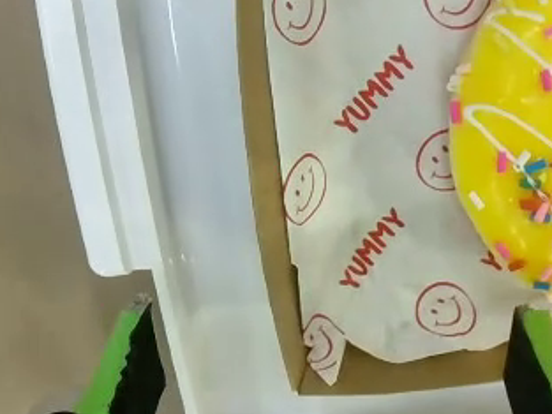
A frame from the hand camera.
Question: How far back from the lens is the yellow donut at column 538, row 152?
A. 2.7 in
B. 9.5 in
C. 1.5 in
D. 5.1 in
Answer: D. 5.1 in

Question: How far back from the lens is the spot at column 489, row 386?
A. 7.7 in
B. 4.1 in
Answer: A. 7.7 in

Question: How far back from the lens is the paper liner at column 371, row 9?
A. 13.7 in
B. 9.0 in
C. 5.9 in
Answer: C. 5.9 in

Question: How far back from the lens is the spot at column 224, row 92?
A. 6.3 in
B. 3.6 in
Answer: A. 6.3 in

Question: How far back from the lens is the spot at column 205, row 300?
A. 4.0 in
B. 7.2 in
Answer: B. 7.2 in

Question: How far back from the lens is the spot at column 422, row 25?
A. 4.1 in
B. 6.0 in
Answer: B. 6.0 in

